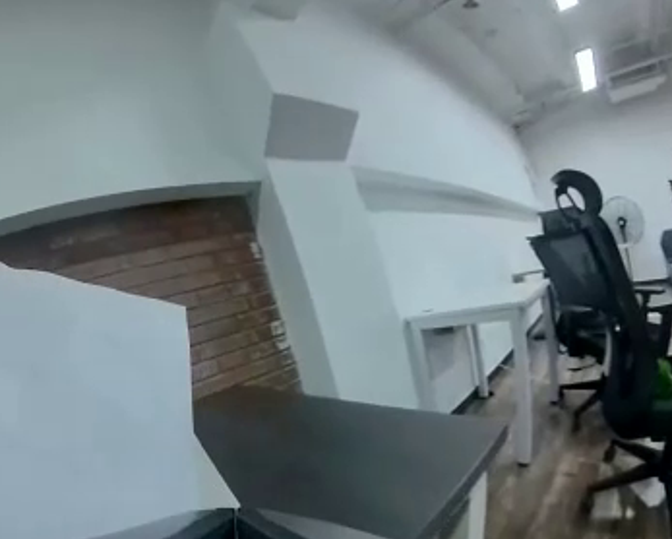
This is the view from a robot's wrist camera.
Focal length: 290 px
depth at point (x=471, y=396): 1.99 meters
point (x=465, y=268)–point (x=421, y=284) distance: 0.69 meters
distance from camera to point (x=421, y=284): 1.81 meters
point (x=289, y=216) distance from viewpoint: 1.01 meters
